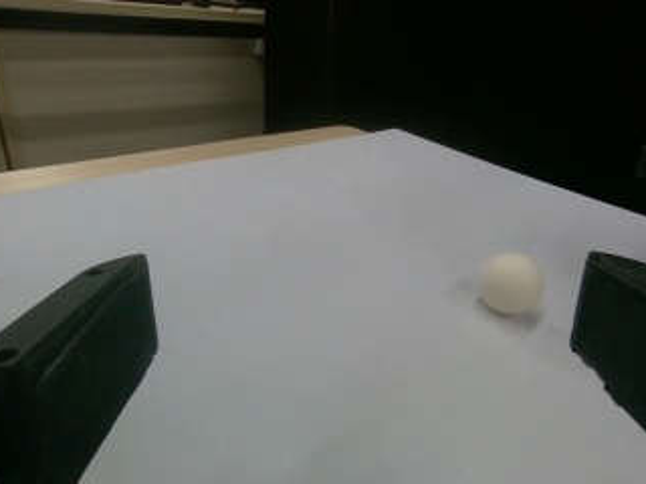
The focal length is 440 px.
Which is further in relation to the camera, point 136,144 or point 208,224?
point 136,144

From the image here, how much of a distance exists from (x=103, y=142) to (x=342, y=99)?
32.82 inches

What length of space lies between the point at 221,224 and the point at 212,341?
0.13 m

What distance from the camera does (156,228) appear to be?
332 mm

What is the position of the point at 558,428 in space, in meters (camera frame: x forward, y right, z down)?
(0.217, 0.117, 0.093)

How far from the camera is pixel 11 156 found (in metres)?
1.33

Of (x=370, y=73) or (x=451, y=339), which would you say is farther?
(x=370, y=73)

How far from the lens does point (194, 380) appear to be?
21.6 cm

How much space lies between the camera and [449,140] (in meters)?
1.08

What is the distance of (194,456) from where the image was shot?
0.594 ft

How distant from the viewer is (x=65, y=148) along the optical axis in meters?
1.43

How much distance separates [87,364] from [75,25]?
151.6cm

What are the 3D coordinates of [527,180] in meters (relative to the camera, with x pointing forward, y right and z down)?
(0.526, 0.245, -0.074)

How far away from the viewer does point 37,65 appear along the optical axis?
127.9 cm

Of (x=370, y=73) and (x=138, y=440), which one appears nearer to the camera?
(x=138, y=440)

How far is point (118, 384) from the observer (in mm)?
76

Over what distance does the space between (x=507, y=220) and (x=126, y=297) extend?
0.41m

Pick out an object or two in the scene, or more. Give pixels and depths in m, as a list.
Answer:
- ball [509, 281]: 0.272 m
